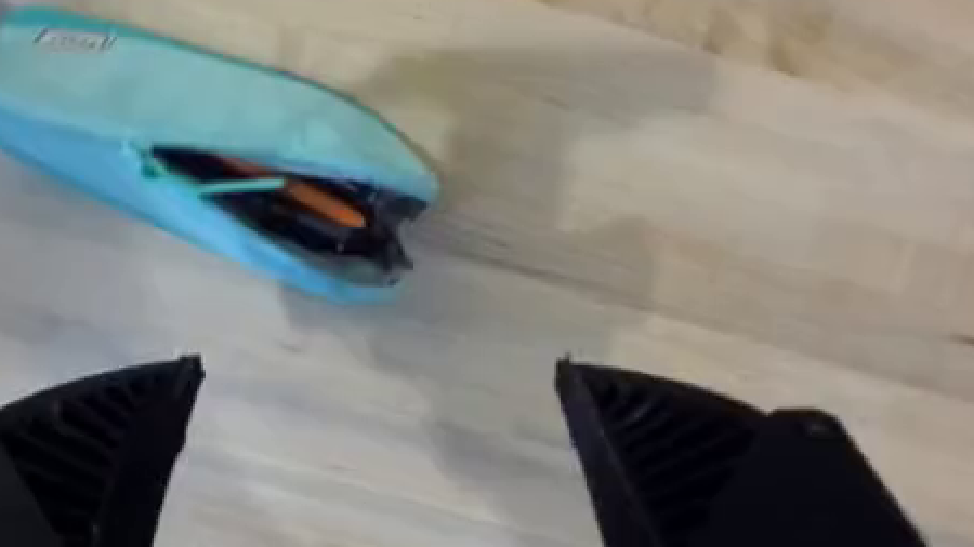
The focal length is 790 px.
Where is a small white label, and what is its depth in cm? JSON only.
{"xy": [66, 39], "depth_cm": 36.6}
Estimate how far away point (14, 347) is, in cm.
44.6
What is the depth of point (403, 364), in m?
0.445
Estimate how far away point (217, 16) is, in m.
0.403
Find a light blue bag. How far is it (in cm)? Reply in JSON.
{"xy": [117, 107], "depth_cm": 33.3}
